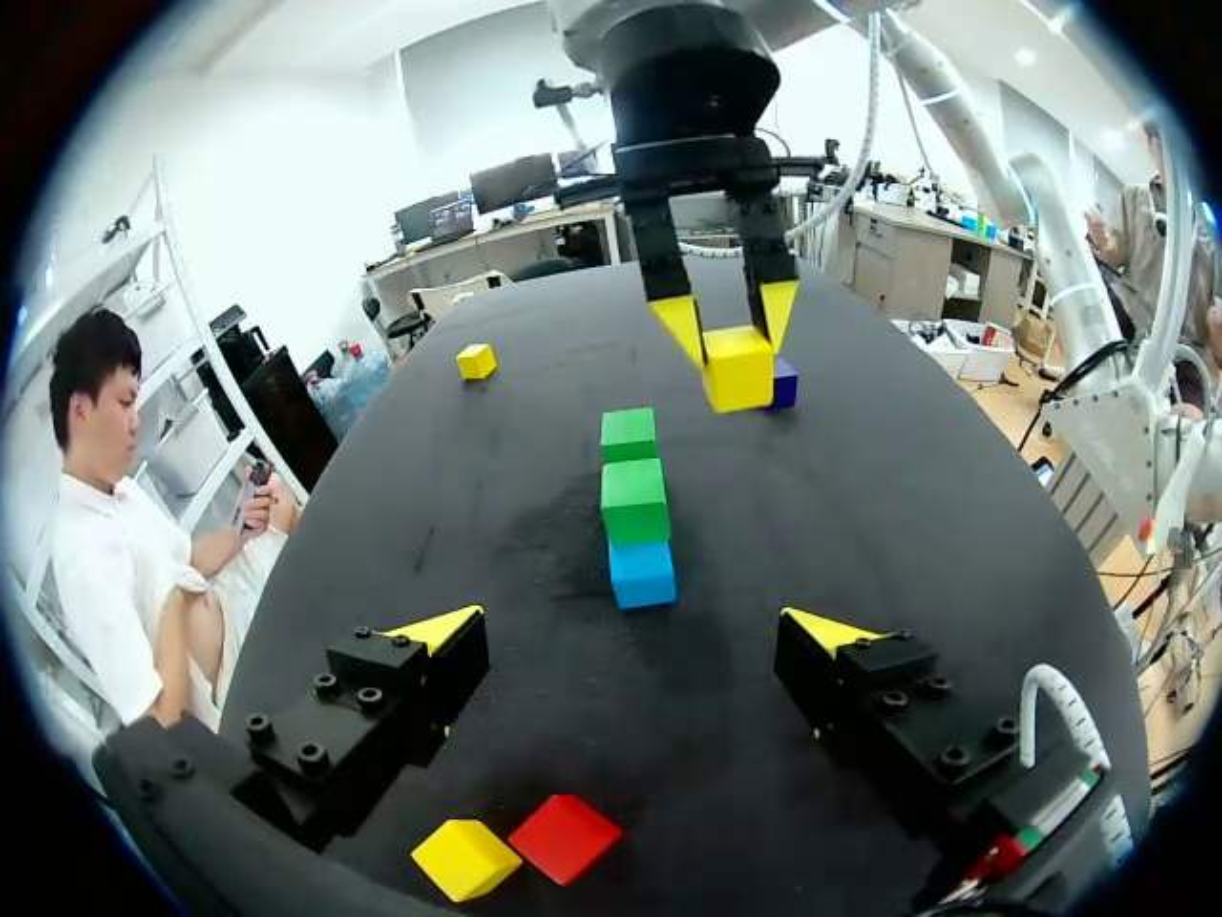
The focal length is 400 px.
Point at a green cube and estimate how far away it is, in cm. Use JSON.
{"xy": [634, 511], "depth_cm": 18.5}
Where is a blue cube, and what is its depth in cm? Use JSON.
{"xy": [642, 572], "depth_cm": 19.0}
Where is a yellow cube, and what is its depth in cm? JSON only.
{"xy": [736, 373], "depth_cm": 18.0}
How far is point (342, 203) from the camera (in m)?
1.750
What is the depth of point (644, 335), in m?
0.448
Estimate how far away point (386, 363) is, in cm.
174.4
